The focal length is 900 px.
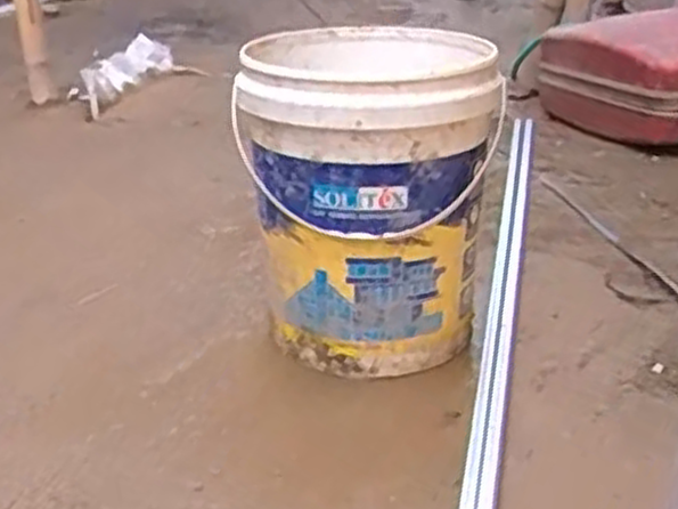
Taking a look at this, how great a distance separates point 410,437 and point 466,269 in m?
0.227

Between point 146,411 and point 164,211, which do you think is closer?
point 146,411

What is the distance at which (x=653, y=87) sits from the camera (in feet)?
5.869

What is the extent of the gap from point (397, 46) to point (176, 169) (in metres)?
0.819

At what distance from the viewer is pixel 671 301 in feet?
4.079

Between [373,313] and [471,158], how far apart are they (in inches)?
8.24

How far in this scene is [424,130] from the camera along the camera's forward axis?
0.955 m

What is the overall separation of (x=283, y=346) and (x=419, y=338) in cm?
17.3

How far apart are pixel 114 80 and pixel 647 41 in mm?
1386

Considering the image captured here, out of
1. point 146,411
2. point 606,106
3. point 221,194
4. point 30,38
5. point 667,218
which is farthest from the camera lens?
point 30,38

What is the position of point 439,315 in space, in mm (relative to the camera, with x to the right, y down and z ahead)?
(121, 74, 1081)

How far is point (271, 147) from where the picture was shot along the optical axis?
1012 millimetres

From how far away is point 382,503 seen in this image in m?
0.866

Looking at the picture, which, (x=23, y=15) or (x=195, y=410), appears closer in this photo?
(x=195, y=410)

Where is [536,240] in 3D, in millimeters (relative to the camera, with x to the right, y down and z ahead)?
(325, -23, 1471)

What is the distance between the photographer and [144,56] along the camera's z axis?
8.383 ft

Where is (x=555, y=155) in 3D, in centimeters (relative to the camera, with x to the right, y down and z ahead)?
(45.7, -20.8, 188.7)

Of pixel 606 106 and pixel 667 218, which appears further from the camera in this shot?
pixel 606 106

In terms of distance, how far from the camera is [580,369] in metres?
1.101

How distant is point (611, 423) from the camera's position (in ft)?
3.179

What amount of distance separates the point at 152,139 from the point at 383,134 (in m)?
1.221

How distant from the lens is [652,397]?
3.337 ft

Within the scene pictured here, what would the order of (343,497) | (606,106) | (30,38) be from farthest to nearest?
1. (30,38)
2. (606,106)
3. (343,497)
